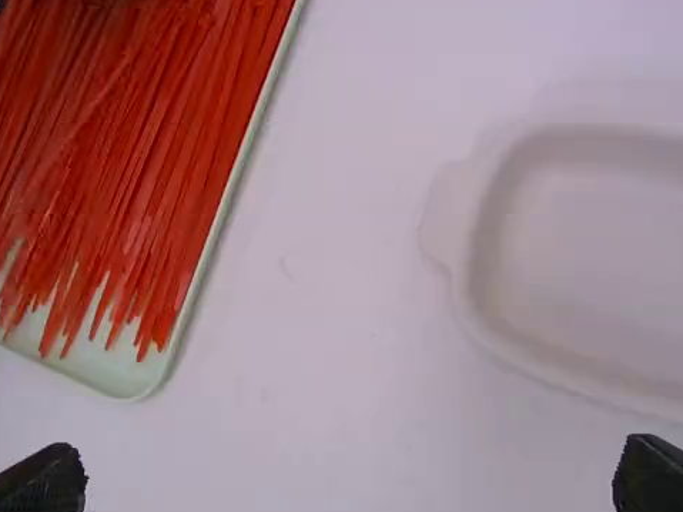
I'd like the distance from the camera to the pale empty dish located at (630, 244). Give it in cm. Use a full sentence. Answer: The distance between the lens and the pale empty dish located at (630, 244) is 31.8 cm.
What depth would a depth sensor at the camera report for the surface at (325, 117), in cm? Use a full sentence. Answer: The estimated depth of the surface at (325, 117) from the camera is 38.3 cm.
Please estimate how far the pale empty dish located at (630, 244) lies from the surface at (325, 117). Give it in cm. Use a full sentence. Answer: The straight-line distance between the pale empty dish located at (630, 244) and the surface at (325, 117) is 20.8 cm.
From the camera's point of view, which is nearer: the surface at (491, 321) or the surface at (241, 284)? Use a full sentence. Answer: Between the surface at (491, 321) and the surface at (241, 284), the lens is nearest to the surface at (491, 321).
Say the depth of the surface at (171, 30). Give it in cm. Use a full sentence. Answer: The distance between the lens and the surface at (171, 30) is 41.6 cm.
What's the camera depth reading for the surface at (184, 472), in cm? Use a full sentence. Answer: From where the picture was taken, the surface at (184, 472) is about 36.3 cm away.
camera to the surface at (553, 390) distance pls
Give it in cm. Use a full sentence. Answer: The range from the camera to the surface at (553, 390) is 31.6 cm.
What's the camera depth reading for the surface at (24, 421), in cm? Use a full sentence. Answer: The camera's distance to the surface at (24, 421) comes out to 40.0 cm.
